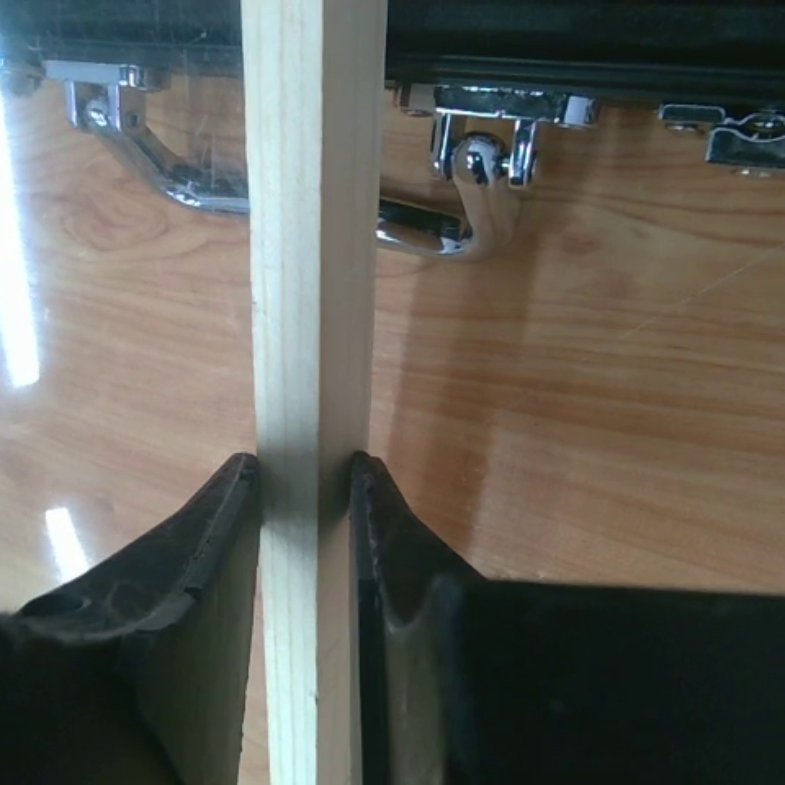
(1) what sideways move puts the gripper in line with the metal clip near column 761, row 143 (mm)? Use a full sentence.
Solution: The left/right displacement of the metal clip near column 761, row 143 relative to the tool tip is 68 millimeters right.
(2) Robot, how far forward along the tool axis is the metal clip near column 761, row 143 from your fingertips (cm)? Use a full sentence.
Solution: Depth-wise, along the approach, the metal clip near column 761, row 143 lies in front of the fingers by 0.8 centimeters.
